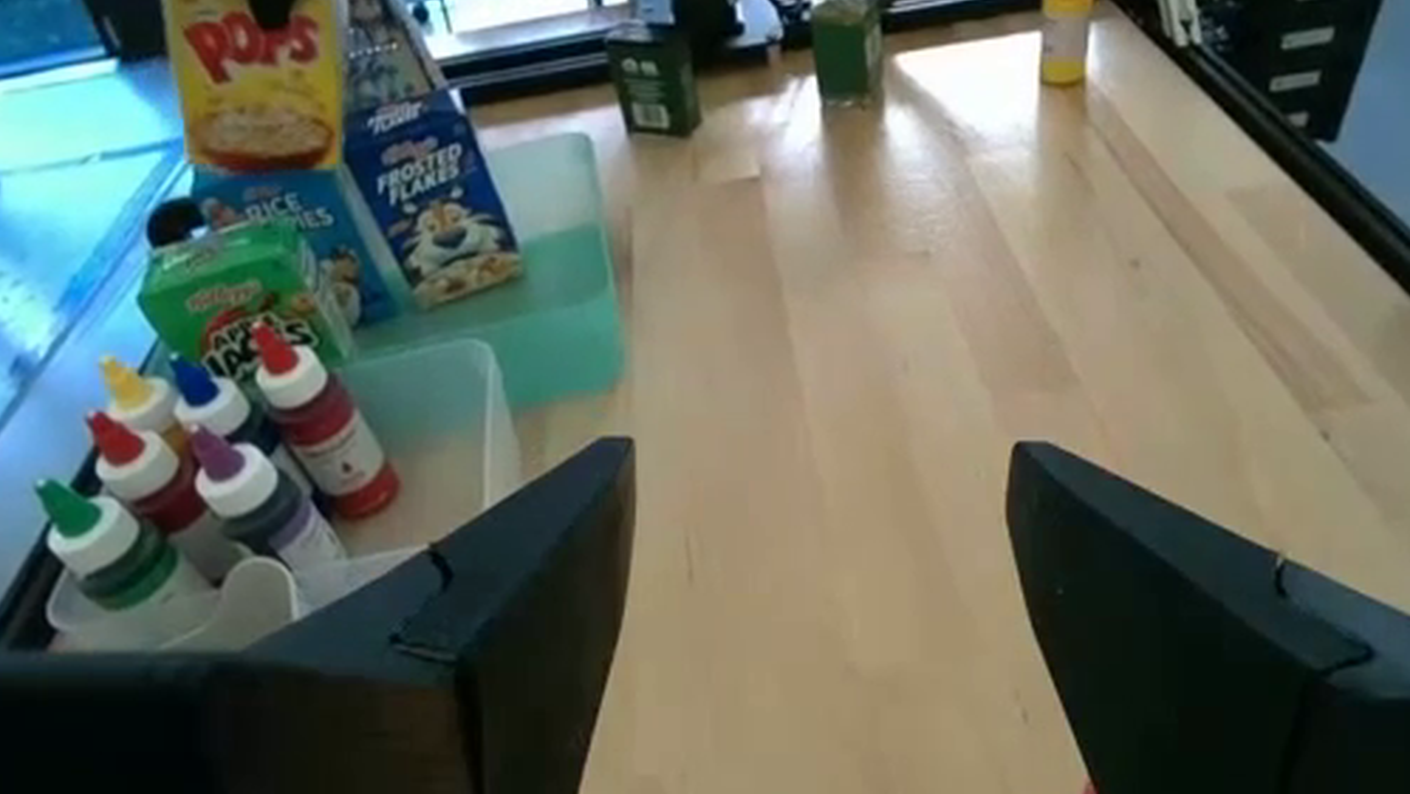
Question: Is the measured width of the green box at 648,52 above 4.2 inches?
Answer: No

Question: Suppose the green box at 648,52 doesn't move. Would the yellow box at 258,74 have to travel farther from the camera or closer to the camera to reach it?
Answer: Farther

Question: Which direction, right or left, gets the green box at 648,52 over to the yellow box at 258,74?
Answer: Left

